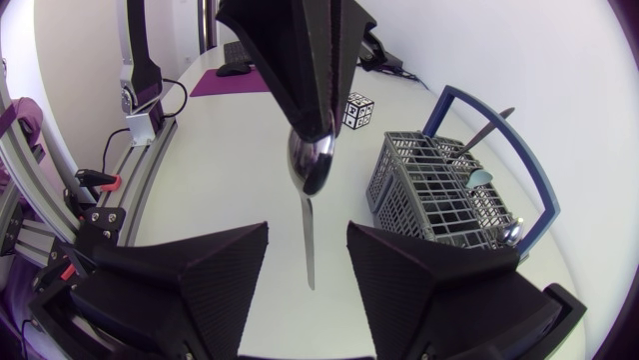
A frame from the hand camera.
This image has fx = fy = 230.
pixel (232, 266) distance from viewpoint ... 7.6 cm
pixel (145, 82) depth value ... 33.0 cm
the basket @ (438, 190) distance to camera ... 21.9 cm
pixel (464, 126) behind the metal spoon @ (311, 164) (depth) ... 53.9 cm
